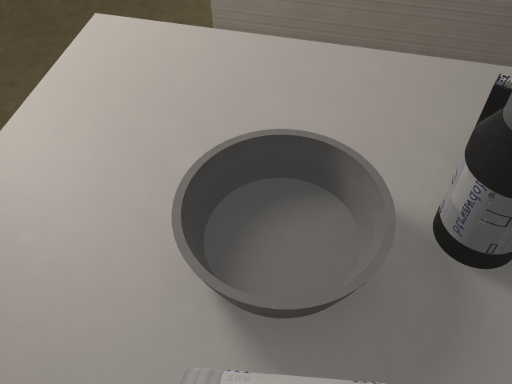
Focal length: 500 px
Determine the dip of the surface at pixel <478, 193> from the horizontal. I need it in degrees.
90 degrees.
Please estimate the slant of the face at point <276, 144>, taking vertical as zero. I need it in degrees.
16 degrees.
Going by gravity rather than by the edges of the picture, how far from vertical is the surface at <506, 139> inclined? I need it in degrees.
27 degrees.
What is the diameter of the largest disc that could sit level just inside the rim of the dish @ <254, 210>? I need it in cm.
10.4 centimeters.
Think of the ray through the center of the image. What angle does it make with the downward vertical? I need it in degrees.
39 degrees.
